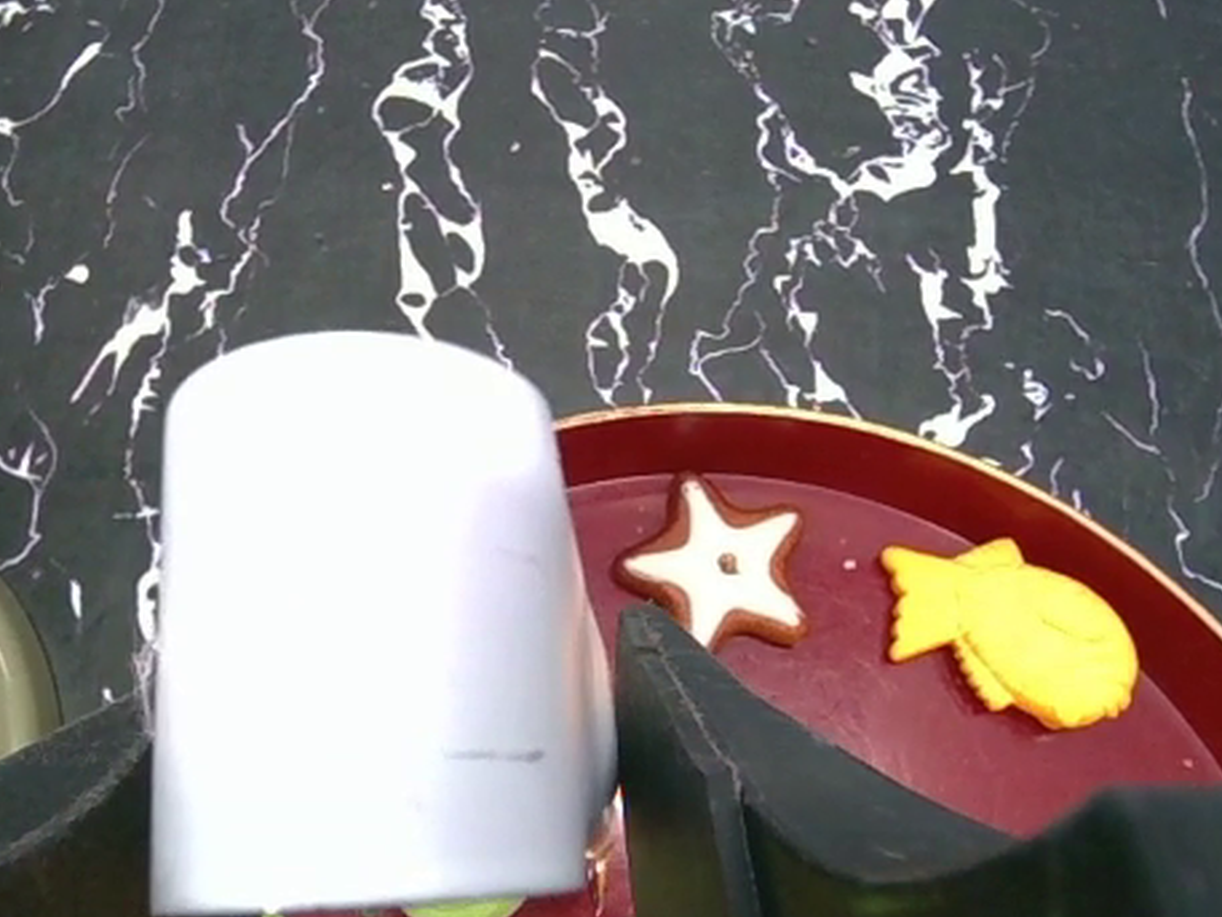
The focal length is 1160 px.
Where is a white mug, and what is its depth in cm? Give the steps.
Position in the image: (386, 736)
Endpoints: (383, 335), (383, 904)
Apparent size = 904 - 335 = 569 px
Real size ≈ 5.3 cm
Depth = focal length × real size / apparent size = 1160 × 5.3 / 569 = 10.8 cm
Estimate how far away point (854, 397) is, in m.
0.315
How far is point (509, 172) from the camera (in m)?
0.339
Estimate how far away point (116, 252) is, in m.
0.334
